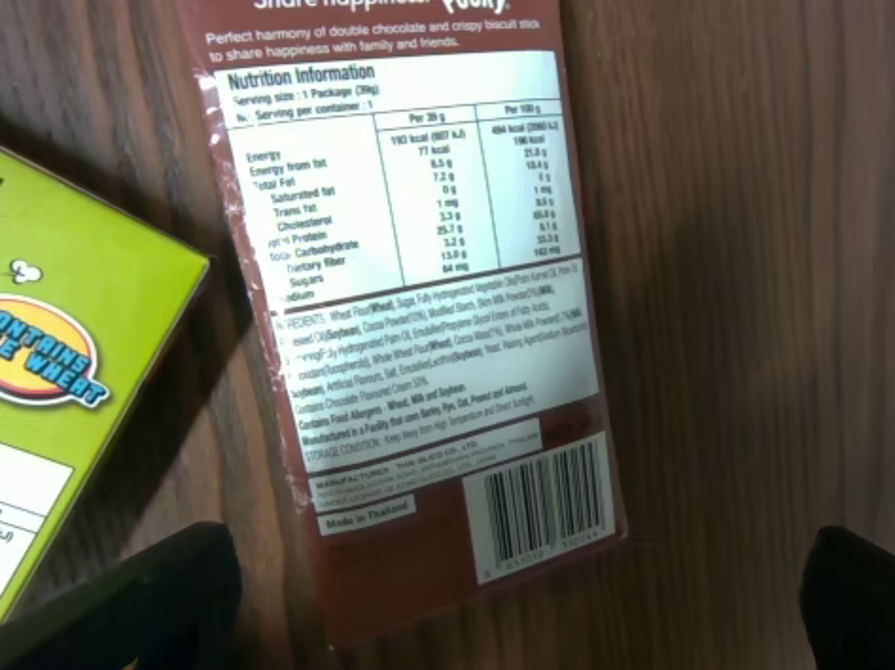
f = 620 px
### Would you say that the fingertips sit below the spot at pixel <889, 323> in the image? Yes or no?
yes

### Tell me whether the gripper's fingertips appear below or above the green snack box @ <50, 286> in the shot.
below

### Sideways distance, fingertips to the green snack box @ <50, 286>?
left: 81 millimetres

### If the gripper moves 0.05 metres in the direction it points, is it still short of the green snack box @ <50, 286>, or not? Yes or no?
no

